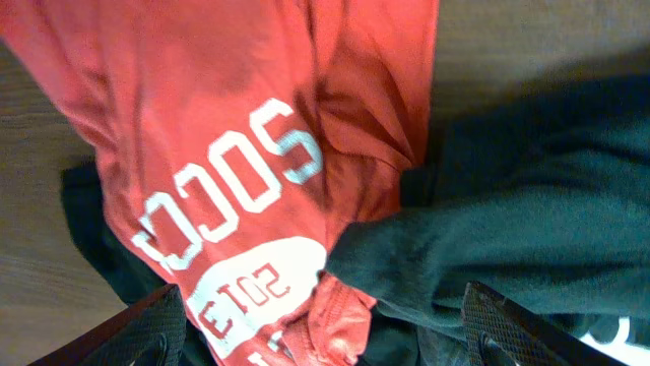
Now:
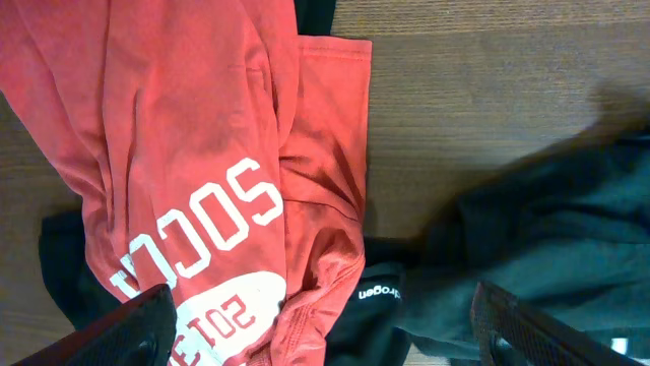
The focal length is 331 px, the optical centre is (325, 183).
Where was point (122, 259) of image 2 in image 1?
[141, 219]
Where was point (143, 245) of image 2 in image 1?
[161, 205]
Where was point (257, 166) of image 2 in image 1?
[288, 110]
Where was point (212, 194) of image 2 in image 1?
[235, 146]
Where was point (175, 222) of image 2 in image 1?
[194, 178]
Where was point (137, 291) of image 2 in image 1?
[161, 253]
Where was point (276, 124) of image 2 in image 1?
[312, 53]
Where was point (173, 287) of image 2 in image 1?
[198, 250]
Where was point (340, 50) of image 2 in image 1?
out of view
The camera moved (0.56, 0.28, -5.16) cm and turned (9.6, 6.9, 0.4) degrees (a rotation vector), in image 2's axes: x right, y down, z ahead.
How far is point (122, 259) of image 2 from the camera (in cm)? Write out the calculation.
In image 1: (141, 219)
Lens distortion: small
Without the rotation = (141, 219) rotated by (-9.6, -6.9, -0.4) degrees = (77, 284)
Parallax in x = 77 − 122 = -45 px
Pixels from centre = 77 − 325 = -248 px
Depth = (focal length × move right − pixels from centre × move ahead) / parallax = (331 × 0.56 − (-248) × (-5.16)) / (-45) = (185.36 − 1279.68) / (-45) = -1094.32 / (-45) = 24.3 cm
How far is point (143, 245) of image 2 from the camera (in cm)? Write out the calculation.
In image 1: (161, 205)
Lens distortion: small
Without the rotation = (161, 205) rotated by (-9.6, -6.9, -0.4) degrees = (103, 267)
Parallax in x = 103 − 143 = -40 px
Pixels from centre = 103 − 325 = -222 px
Depth = (focal length × move right − pixels from centre × move ahead) / parallax = (331 × 0.56 − (-222) × (-5.16)) / (-40) = (185.36 − 1145.52) / (-40) = -960.16 / (-40) = 24.0 cm
